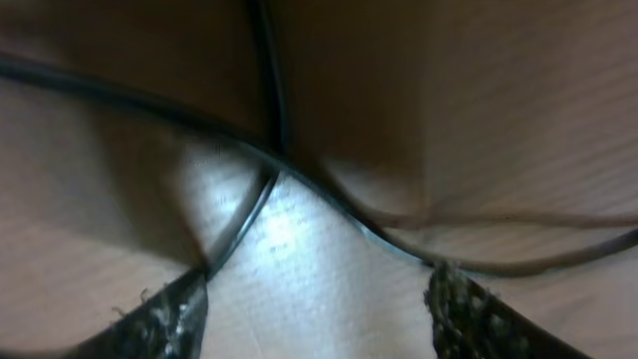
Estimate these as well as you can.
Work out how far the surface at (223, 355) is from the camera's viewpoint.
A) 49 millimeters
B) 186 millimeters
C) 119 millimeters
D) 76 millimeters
C
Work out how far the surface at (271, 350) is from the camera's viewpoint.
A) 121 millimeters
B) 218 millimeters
A
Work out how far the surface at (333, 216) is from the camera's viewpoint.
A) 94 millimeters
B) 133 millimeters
A
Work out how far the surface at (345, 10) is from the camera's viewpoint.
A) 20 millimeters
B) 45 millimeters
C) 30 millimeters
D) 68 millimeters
D
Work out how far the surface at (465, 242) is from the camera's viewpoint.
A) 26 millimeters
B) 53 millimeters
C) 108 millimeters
C
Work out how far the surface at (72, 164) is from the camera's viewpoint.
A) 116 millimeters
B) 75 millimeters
B
